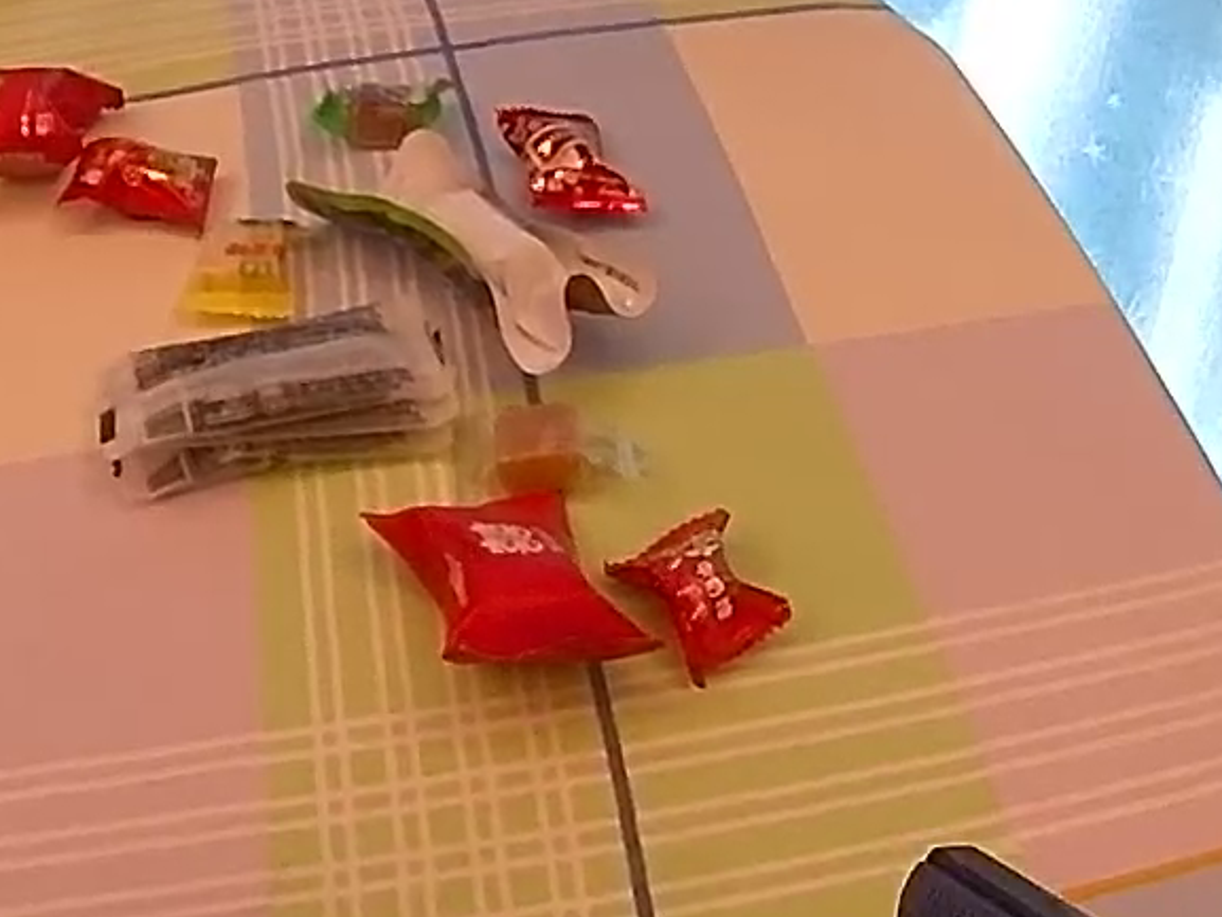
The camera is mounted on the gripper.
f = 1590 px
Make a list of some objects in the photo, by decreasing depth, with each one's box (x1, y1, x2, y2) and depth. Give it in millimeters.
1. green candy wrapper: [311, 80, 449, 150], 496 mm
2. red candy packet: [57, 136, 216, 229], 473 mm
3. red candy packet: [496, 106, 648, 218], 460 mm
4. yellow candy packet: [180, 218, 301, 322], 444 mm
5. clear plastic snack packet: [106, 424, 441, 502], 397 mm
6. orange candy wrapper: [491, 402, 591, 493], 385 mm
7. red candy packet: [608, 508, 794, 686], 340 mm
8. red candy packet: [364, 491, 659, 663], 334 mm

